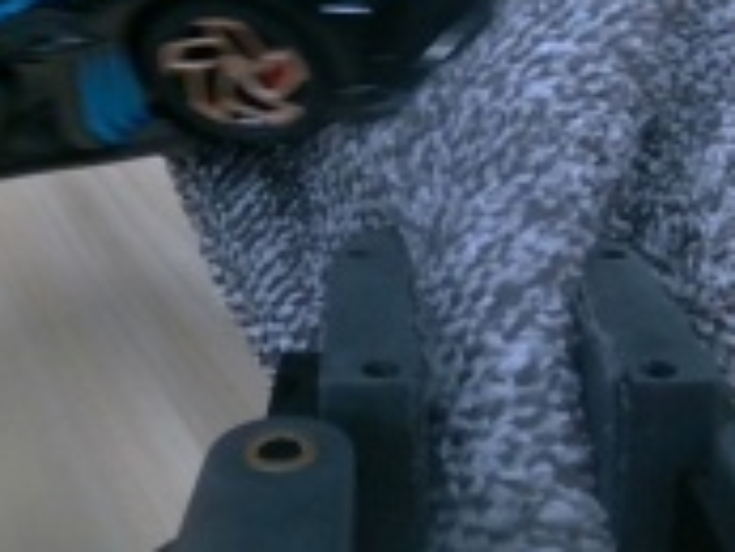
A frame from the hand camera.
The Euclidean distance from the point at (138, 515) to the grey cloth at (605, 125) measures 5.1 inches.
The grey cloth at (605, 125) sits 3.7 inches from the camera.
In camera coordinates, the point at (626, 201) has a depth of 4.0 inches.
